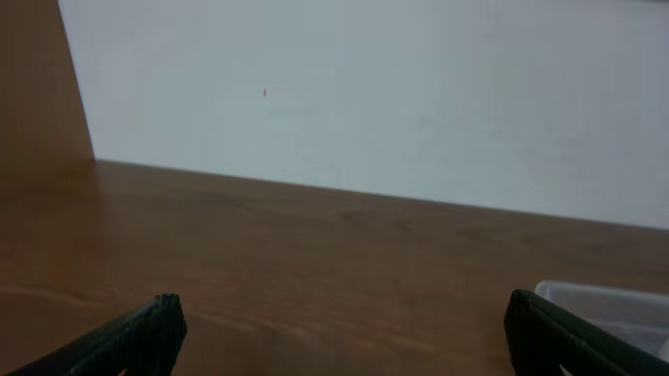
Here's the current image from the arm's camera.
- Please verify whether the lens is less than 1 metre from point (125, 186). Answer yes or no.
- yes
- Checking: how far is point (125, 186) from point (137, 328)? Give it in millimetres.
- 611 millimetres
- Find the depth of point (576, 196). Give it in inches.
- 23.4 inches
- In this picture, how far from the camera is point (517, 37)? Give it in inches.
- 19.8 inches
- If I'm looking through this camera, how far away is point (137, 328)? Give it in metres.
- 0.075 metres
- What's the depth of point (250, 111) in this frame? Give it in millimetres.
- 602 millimetres
